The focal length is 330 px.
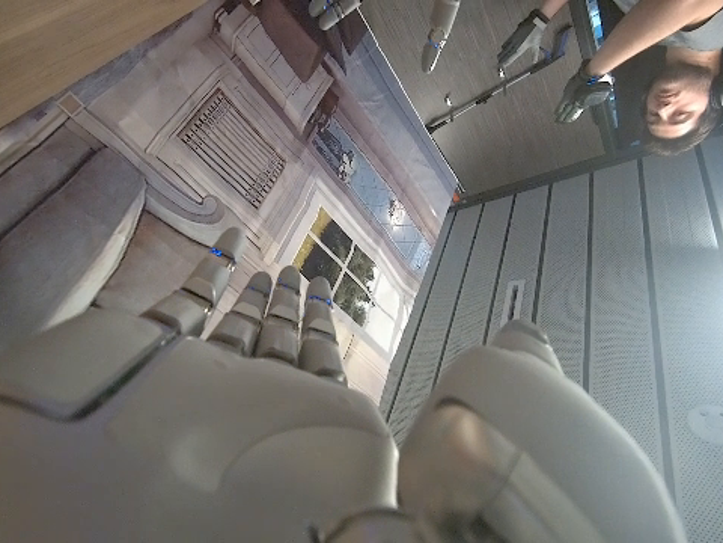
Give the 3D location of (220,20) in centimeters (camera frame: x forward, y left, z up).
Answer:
(69.1, 29.5, 48.1)

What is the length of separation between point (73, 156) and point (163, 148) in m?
0.137

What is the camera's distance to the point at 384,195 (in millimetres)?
961

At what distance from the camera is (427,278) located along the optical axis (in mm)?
1934

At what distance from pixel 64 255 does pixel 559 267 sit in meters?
1.639

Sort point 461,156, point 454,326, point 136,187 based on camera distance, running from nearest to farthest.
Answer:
point 136,187 < point 454,326 < point 461,156

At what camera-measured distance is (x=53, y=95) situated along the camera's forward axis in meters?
0.471

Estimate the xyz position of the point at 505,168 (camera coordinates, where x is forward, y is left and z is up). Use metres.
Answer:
(2.026, -0.821, 0.547)

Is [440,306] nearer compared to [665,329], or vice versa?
[665,329]

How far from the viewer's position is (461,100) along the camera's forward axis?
6.147ft

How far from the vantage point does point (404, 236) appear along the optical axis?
3.283ft

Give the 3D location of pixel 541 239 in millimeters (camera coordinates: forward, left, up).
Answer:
(1653, -839, 137)

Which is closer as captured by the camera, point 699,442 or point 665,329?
point 699,442

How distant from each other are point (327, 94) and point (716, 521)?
1.281m

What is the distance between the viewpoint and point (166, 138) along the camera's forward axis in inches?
23.31

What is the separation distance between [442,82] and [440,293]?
1.033m

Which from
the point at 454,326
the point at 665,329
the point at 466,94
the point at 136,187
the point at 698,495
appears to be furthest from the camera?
the point at 466,94

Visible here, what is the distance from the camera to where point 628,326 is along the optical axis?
3.868 feet

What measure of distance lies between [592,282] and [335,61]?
1.200 m

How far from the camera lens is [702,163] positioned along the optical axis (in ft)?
4.700

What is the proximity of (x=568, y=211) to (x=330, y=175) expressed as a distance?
52.54 inches

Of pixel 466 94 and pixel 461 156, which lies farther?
pixel 461 156

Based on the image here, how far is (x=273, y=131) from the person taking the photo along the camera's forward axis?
0.747 m
